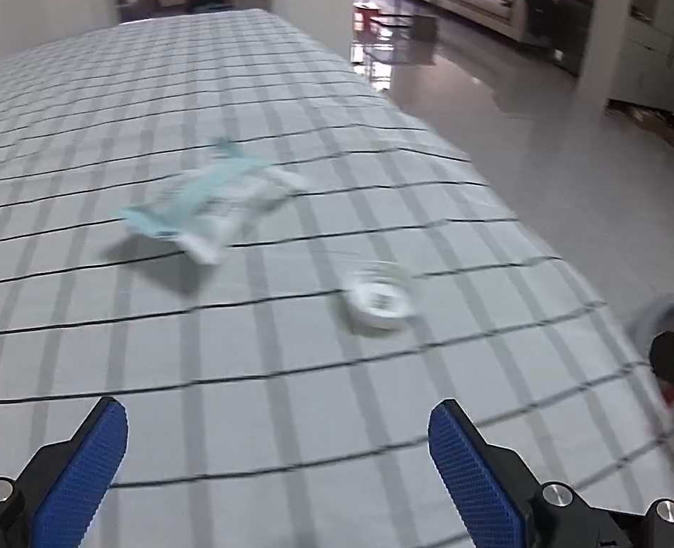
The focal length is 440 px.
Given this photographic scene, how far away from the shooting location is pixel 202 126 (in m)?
0.376

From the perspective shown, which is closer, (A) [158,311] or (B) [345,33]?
(A) [158,311]

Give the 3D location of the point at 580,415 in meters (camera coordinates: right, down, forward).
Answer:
(0.124, 0.068, 0.187)

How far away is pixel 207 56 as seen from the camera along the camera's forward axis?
0.553 meters

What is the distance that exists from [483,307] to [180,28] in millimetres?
781

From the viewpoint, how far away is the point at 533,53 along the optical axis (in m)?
3.738

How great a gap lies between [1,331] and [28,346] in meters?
0.026

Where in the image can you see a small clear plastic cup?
[380, 300]

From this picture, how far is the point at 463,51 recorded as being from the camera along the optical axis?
339.5 centimetres

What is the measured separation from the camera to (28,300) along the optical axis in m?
0.211

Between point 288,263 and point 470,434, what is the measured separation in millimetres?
170

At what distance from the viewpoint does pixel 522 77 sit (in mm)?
3049

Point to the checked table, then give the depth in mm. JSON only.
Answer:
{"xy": [208, 95], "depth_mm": 433}

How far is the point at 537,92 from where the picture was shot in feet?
9.286

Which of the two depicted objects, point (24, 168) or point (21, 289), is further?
point (24, 168)

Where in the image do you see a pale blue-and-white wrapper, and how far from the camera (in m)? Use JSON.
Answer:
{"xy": [208, 208], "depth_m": 0.234}

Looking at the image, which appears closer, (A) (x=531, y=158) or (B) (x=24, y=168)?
(B) (x=24, y=168)

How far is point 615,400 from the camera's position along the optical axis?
0.634 ft

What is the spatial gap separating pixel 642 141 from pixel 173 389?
3.448 metres

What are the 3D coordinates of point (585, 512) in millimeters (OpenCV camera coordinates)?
(50, 45, 66)
